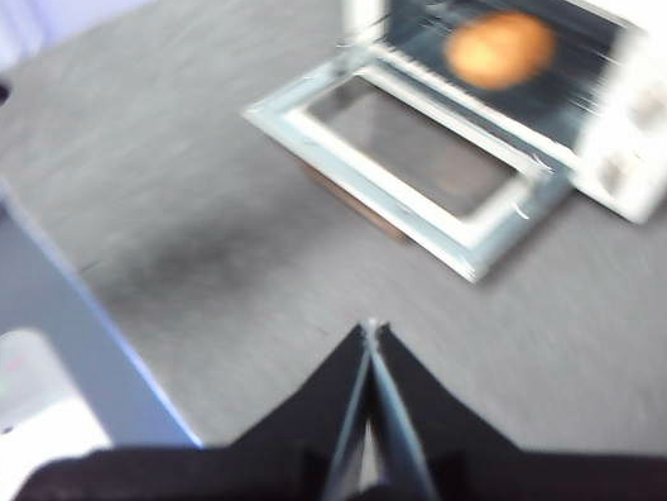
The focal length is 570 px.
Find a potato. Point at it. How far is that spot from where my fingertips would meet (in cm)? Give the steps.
Where the fingertips would meet: pixel (374, 337), depth ~ 13.4 cm
Potato: pixel (500, 49), depth ~ 50.1 cm
Forward = object depth - fingertip depth = 50.1 - 13.4 = 36.7 cm
Right of the fingertips ~ 11.0 cm
Down from the fingertips ~ -18.2 cm
Straight-line distance = sqrt(forward**2 + right**2 + down**2) = sqrt(36.7**2 + 11.0**2 + (-18.2)**2) = 42.4 cm
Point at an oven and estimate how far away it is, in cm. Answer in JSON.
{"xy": [643, 115], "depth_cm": 42.6}
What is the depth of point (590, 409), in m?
0.427
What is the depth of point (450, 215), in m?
0.480
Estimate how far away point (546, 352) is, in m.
0.455
